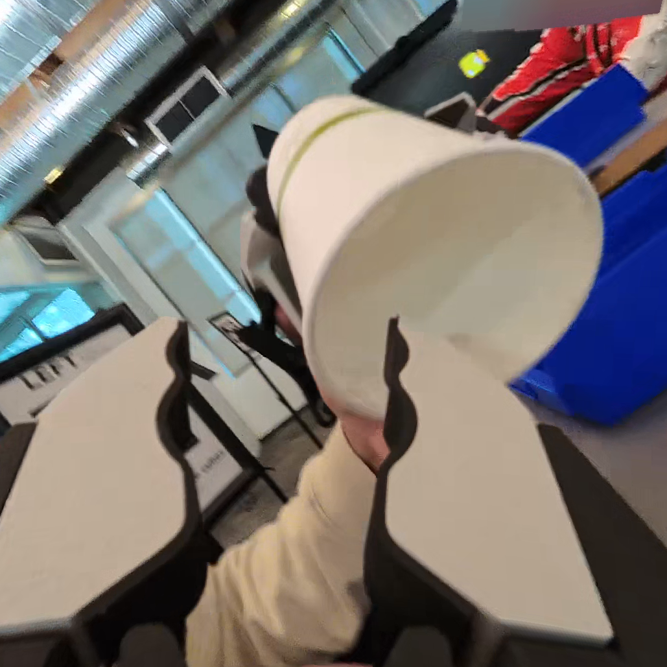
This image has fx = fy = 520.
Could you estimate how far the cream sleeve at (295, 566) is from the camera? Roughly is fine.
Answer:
39 cm
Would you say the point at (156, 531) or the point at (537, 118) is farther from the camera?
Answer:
The point at (537, 118)
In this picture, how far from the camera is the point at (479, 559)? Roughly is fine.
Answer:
7 cm
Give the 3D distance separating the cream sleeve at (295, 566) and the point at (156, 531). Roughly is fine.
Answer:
36 cm
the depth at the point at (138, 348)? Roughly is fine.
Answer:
11 cm
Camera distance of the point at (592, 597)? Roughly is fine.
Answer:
7 cm
